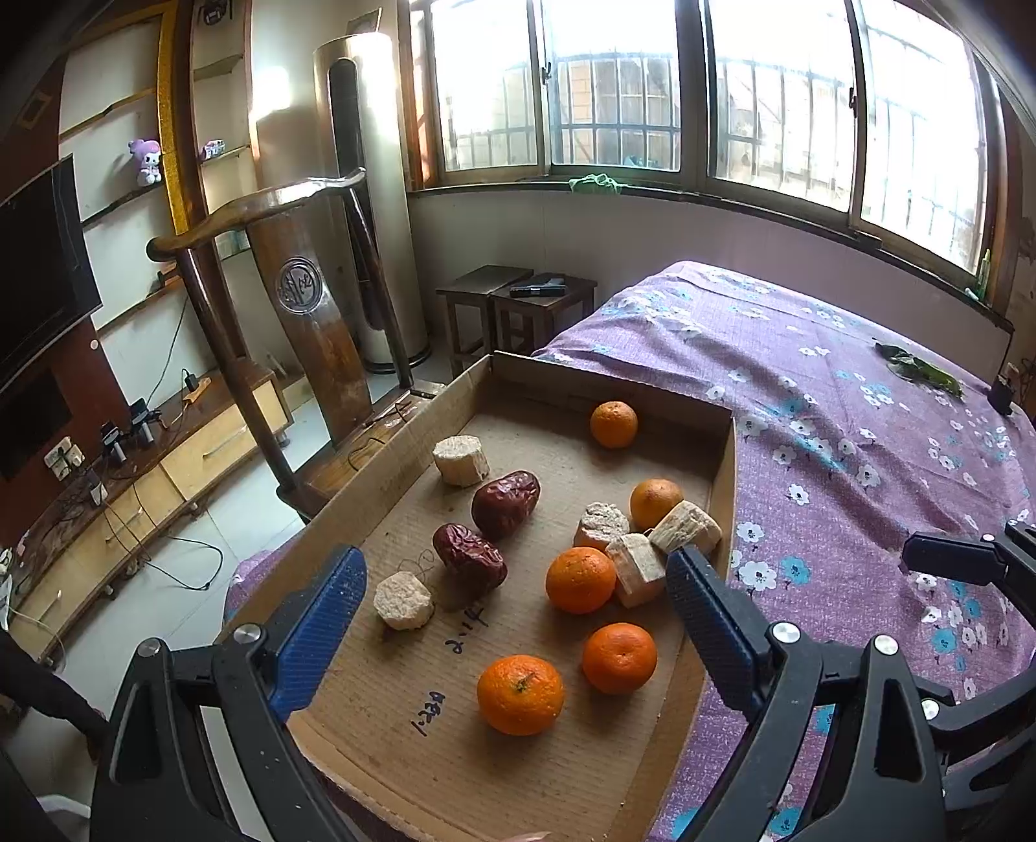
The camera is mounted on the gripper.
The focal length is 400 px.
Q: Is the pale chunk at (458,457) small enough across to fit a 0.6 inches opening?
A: no
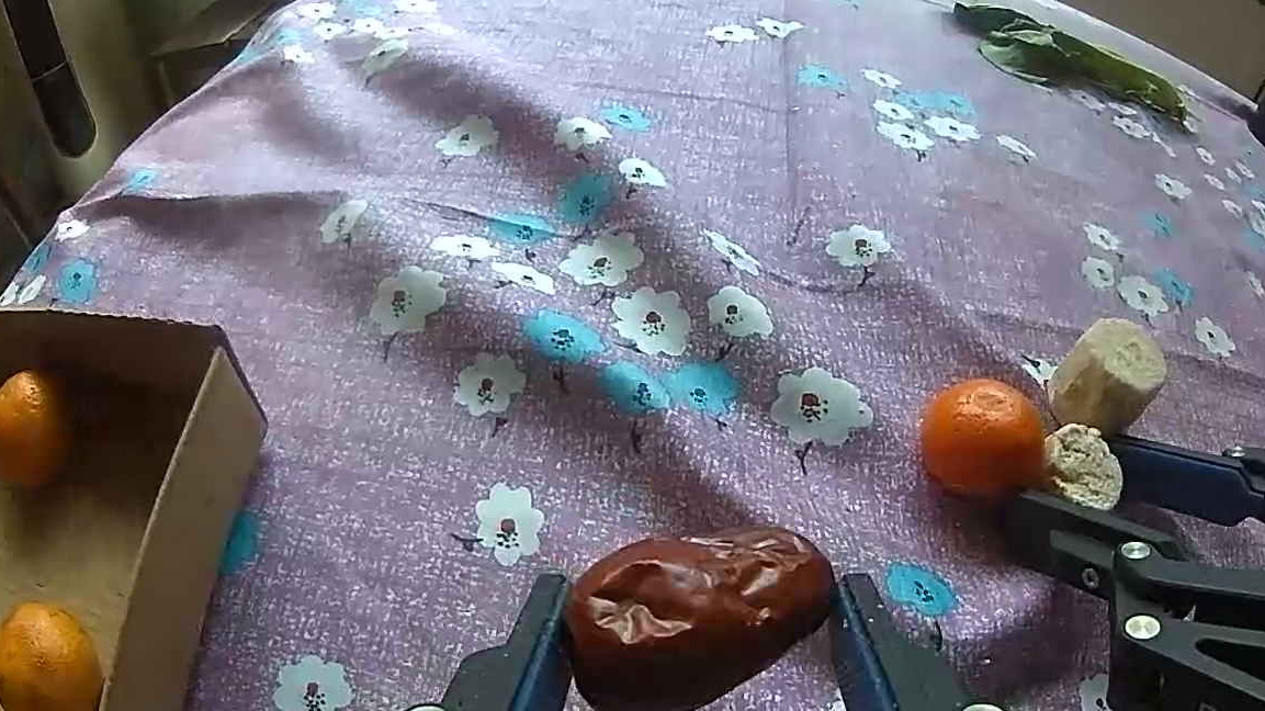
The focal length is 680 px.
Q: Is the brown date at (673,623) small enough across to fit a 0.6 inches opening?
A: no
